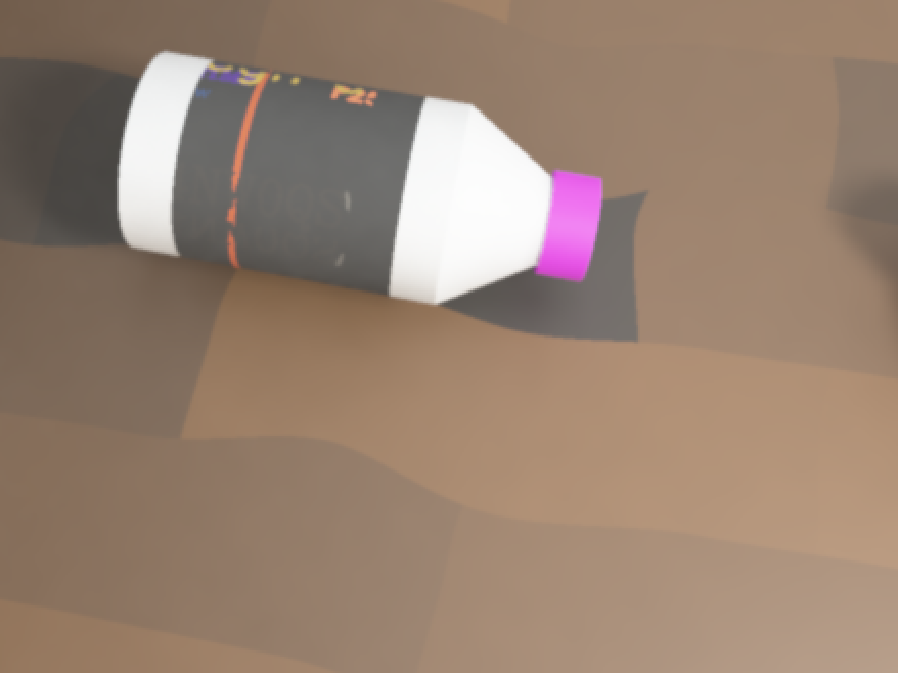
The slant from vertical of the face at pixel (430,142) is 85 degrees.
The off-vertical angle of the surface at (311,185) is 60 degrees.
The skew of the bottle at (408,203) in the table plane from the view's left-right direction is 10 degrees.
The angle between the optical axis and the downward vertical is 21 degrees.
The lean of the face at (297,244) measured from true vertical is 24 degrees.
